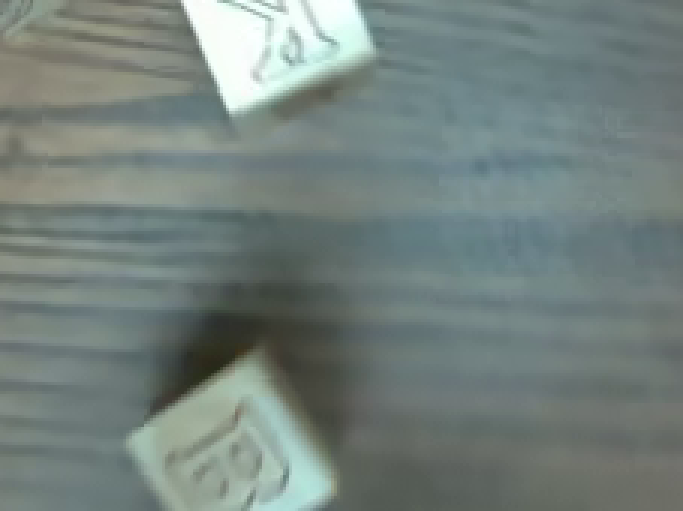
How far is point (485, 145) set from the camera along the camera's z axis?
21.3cm

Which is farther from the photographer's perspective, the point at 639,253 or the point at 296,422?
the point at 639,253

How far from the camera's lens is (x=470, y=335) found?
0.697 ft

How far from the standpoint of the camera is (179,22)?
0.691 feet

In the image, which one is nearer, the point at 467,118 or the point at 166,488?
the point at 166,488

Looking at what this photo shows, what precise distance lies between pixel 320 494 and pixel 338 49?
82 mm

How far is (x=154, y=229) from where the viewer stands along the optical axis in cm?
21.0

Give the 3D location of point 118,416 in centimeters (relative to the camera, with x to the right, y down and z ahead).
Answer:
(-4.9, 3.5, 21.0)

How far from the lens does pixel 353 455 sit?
21.1cm

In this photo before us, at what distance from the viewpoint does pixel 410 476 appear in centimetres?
21.2

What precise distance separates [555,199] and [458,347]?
3.7 cm

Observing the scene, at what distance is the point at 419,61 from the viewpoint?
0.212 metres

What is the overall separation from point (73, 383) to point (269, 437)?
5.4cm

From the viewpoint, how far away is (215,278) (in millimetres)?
210

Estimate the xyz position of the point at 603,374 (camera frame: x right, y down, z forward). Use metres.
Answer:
(0.054, 0.025, 0.213)

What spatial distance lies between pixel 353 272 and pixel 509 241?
0.111 ft

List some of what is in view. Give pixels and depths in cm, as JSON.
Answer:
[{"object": "pale wooden block", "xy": [230, 455], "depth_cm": 18.0}]
